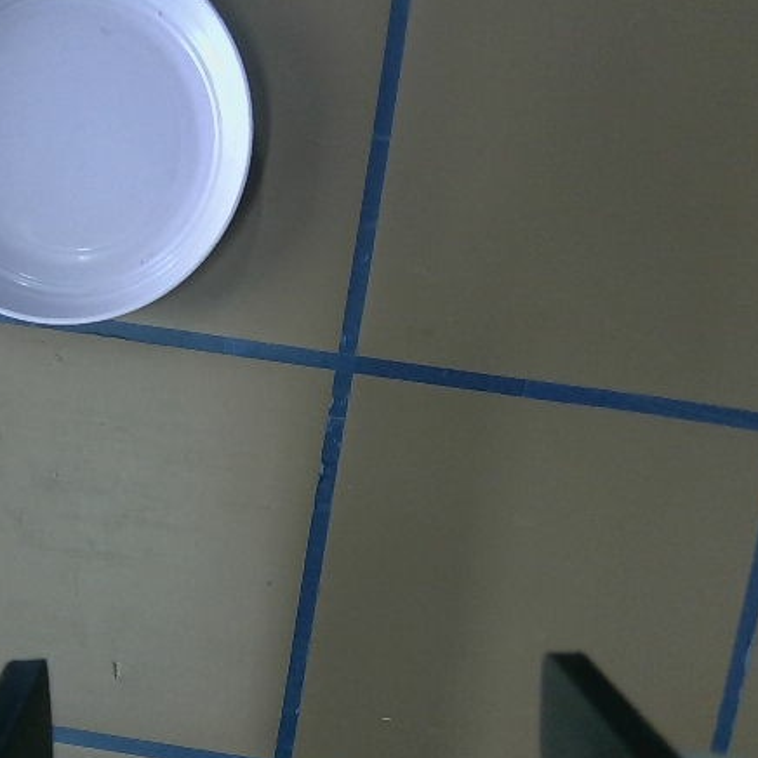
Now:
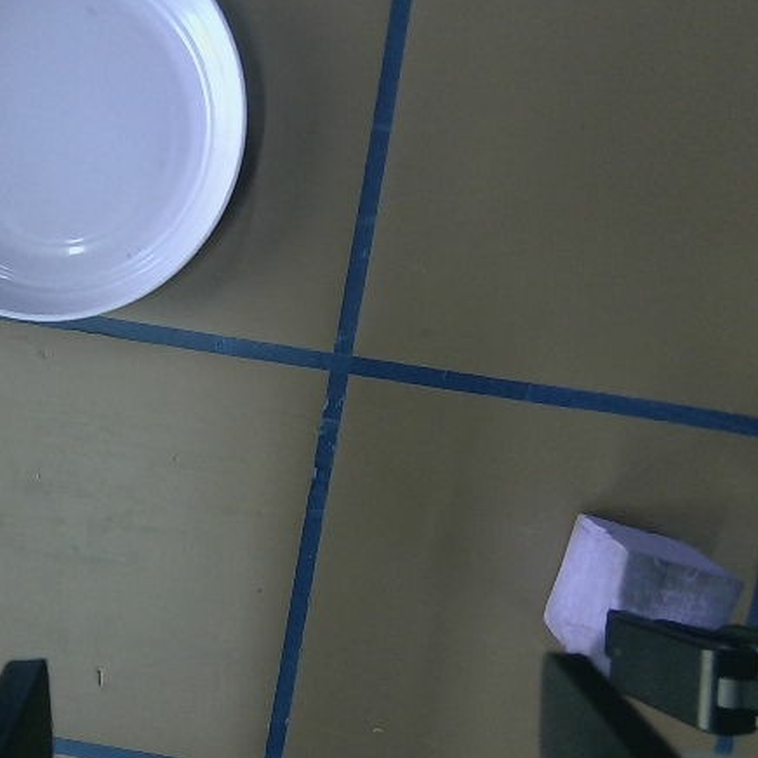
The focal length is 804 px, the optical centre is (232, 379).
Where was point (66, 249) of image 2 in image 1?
[82, 256]
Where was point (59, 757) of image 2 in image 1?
[77, 749]
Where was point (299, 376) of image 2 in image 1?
[306, 376]
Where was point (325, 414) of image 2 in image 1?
[331, 412]
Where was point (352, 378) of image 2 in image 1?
[356, 377]
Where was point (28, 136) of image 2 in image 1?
[45, 149]
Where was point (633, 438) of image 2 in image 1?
[628, 432]
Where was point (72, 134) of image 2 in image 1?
[87, 147]
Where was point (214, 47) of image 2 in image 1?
[222, 64]
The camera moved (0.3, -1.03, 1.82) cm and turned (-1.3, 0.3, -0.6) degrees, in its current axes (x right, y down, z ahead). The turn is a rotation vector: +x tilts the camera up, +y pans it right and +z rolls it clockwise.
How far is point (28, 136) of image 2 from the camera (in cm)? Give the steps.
In image 1: (45, 149)
Lens distortion: small
With the camera's turn undone = (45, 149) rotated by (1.3, -0.3, 0.6) degrees = (42, 127)
Shift in x = 42 − 28 = 14 px
Pixels from centre = 42 − 232 = -190 px
Depth = (focal length × move right − pixels from centre × move ahead) ÷ shift = (804 × 0.3 − (-190) × 1.82) ÷ 14 = (241.2 − (-345.8)) ÷ 14 = 587 ÷ 14 = 41.9 cm
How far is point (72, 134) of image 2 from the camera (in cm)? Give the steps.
In image 1: (87, 147)
Lens distortion: small
With the camera's turn undone = (87, 147) rotated by (1.3, -0.3, 0.6) degrees = (84, 125)
Shift in x = 84 − 72 = 12 px
Pixels from centre = 84 − 232 = -148 px
Depth = (focal length × move right − pixels from centre × move ahead) ÷ shift = (804 × 0.3 − (-148) × 1.82) ÷ 12 = (241.2 − (-269.36)) ÷ 12 = 510.56 ÷ 12 = 42.5 cm
